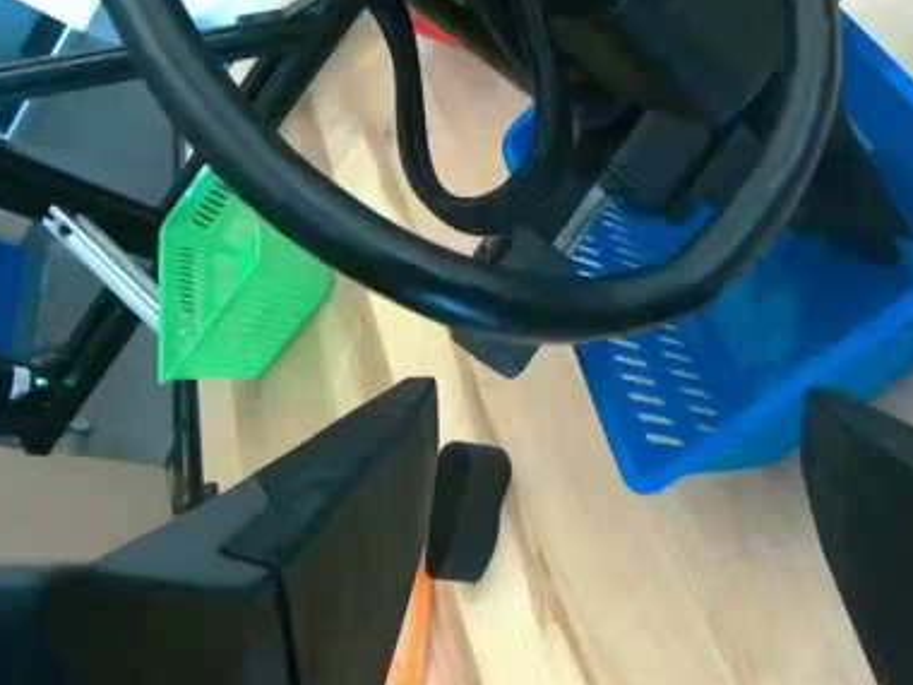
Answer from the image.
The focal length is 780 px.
Operator: Estimate how far the green basket seen at (243,284) sits to the left or right of the gripper tips. In millimetres, please.
Robot: 181 left
Operator: Where does the blue basket seen at (825,320) sit, left or right, with respect to the gripper?
Robot: right
Operator: If the gripper moves 190 mm in the direction it points, is it still short of the green basket seen at (243,284), or not? Answer yes or no.
Robot: Yes
